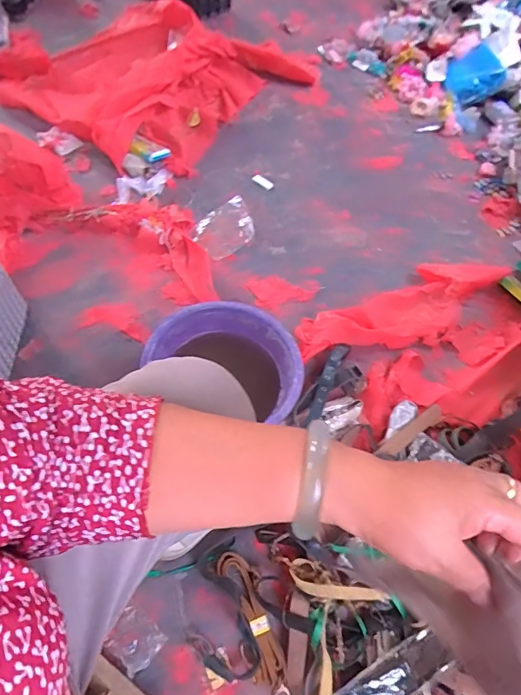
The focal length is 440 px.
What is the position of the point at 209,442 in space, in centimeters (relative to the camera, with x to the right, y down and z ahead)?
(-3.4, 6.2, 28.8)

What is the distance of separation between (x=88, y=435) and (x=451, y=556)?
0.228 metres

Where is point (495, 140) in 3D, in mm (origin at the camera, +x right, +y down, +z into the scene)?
(782, -688, 1463)

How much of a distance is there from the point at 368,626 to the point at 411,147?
1.353 meters

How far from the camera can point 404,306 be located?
41.35 inches

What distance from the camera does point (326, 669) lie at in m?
0.630

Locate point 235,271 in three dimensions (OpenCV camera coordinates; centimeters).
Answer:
(-6.2, -18.9, 108.7)

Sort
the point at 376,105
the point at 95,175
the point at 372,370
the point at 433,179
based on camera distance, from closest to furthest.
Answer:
1. the point at 372,370
2. the point at 95,175
3. the point at 433,179
4. the point at 376,105

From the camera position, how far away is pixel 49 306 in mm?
1025

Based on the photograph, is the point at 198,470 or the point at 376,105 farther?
the point at 376,105

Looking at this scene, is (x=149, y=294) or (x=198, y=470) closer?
(x=198, y=470)

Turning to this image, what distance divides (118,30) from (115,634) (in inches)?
68.34

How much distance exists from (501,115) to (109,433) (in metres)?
1.743

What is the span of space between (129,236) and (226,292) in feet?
0.955

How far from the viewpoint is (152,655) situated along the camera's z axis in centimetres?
66.3

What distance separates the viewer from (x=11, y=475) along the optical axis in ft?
0.809

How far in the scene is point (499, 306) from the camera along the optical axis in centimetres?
113.3

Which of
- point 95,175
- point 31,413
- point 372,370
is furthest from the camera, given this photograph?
point 95,175

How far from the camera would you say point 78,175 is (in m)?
1.232

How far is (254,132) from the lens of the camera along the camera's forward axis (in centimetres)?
134.6

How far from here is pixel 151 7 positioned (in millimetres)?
1547

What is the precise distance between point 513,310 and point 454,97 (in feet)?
2.825

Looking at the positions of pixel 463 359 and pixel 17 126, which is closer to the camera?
pixel 463 359
